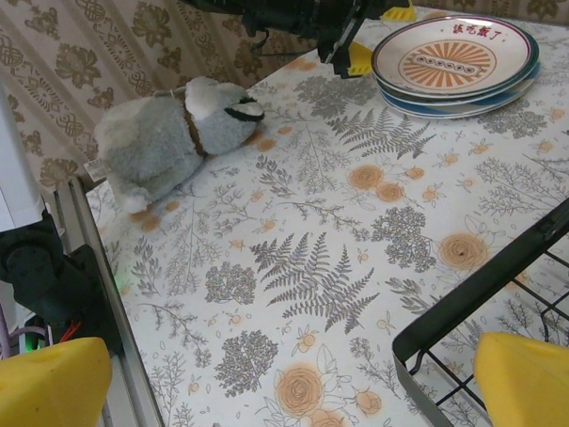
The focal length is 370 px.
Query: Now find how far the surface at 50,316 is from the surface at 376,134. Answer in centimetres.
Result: Roughly 44.8 cm.
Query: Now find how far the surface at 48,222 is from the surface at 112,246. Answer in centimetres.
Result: Roughly 14.4 cm.
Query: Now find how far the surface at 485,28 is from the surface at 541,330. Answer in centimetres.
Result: Roughly 43.3 cm.
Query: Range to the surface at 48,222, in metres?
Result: Approximately 0.373 m.
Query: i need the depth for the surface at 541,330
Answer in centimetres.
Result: Roughly 27.8 cm from the viewpoint.
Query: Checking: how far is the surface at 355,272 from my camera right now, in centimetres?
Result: The camera is 36.4 cm from the surface at 355,272.
